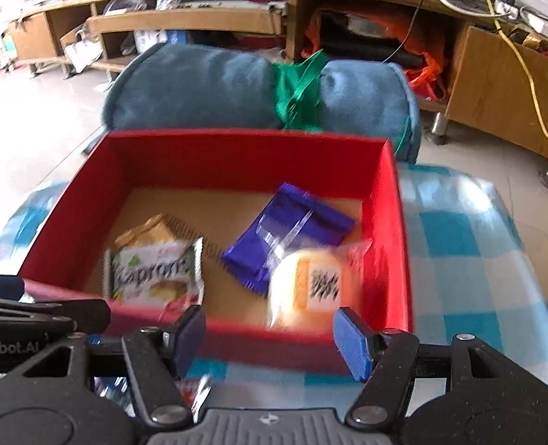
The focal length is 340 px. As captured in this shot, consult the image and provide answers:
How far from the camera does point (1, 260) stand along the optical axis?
0.30 meters

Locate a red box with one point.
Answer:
(398, 231)

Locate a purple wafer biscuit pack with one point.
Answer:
(289, 220)

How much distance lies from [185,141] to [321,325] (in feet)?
0.68

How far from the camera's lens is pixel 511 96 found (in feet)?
1.88

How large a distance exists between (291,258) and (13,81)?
2070 millimetres

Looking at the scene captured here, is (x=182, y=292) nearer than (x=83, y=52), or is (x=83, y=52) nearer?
(x=182, y=292)

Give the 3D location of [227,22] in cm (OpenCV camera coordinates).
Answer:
(-11.1, -48.7, 72.4)

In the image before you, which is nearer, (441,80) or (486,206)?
(486,206)

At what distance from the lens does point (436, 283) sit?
0.26 m

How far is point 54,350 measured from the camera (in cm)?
7.2

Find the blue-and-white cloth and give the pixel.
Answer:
[457, 236]

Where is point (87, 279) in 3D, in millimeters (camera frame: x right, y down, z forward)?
(-172, 51, 279)

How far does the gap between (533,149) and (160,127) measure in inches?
31.18

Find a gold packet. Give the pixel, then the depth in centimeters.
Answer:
(149, 231), 29.9 centimeters

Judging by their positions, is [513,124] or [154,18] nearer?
[513,124]

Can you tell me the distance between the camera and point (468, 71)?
1.951 feet

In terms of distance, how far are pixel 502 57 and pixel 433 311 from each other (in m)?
0.61

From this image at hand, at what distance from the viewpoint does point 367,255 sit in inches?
11.12

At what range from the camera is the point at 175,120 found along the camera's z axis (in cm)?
32.1

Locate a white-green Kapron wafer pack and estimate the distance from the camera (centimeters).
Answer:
[154, 271], 25.5 centimeters

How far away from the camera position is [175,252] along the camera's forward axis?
0.27 m
